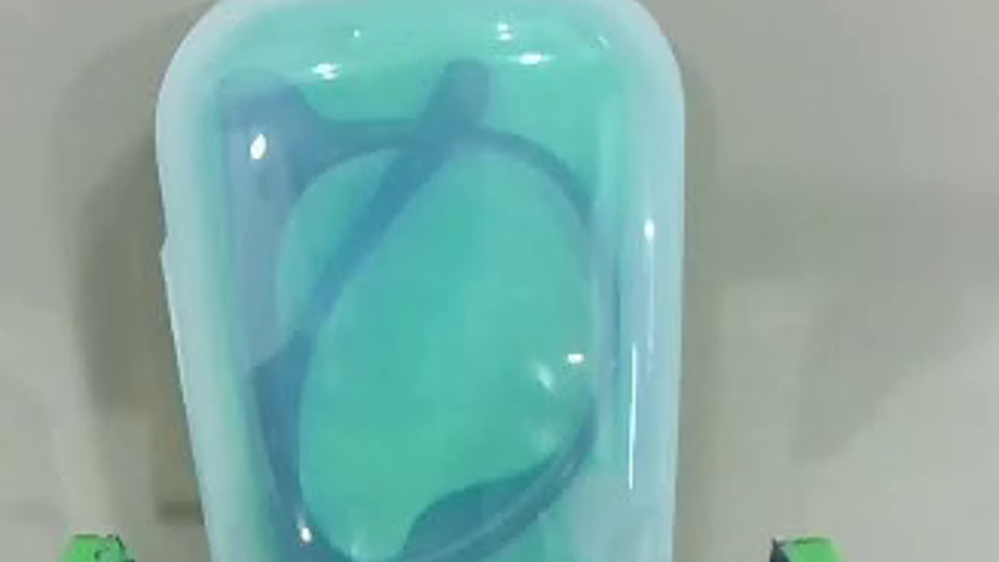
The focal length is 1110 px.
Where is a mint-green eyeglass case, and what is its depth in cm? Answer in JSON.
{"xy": [420, 157], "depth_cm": 12.5}
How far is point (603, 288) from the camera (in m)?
0.134
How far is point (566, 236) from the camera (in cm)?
13.1
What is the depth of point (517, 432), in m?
0.137
